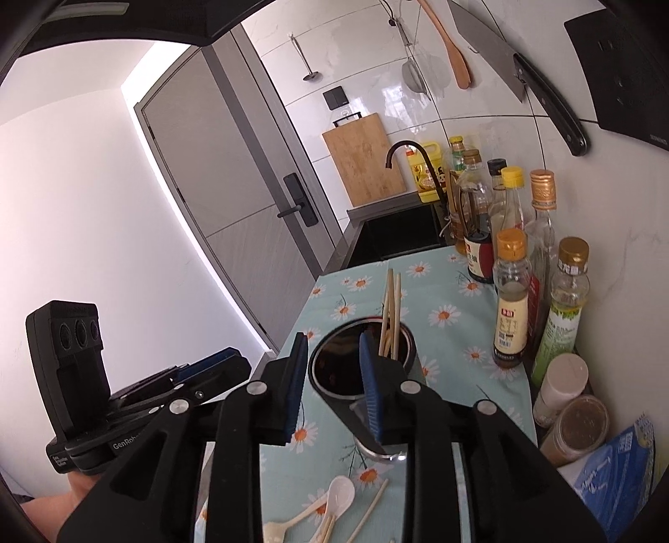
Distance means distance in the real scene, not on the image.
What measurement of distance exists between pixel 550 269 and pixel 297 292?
1.438 meters

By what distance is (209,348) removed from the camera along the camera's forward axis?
4.933 ft

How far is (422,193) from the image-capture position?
3.198 feet

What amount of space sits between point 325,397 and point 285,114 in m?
1.159

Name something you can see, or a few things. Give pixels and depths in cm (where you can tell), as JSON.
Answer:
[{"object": "white spoon", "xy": [341, 493], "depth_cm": 23.2}, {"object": "blue packet", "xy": [615, 472]}, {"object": "chopsticks", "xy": [391, 309]}]

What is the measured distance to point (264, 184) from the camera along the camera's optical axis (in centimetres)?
121.5

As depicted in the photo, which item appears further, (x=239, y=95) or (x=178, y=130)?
(x=178, y=130)

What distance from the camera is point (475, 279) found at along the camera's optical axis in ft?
1.580

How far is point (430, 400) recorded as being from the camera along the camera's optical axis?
73 mm

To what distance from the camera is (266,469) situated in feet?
1.004

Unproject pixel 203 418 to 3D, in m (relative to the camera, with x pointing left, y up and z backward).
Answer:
(0.043, -0.047, -0.068)

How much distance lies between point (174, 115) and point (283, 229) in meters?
0.993

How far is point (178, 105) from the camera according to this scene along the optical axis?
102.2cm

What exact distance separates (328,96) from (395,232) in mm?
663

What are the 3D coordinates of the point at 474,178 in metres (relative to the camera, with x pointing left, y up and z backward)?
(-0.257, 0.177, -0.386)

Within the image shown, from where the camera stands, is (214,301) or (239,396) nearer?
(239,396)

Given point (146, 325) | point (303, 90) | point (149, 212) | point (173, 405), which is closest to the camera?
point (173, 405)

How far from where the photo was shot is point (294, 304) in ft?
5.362
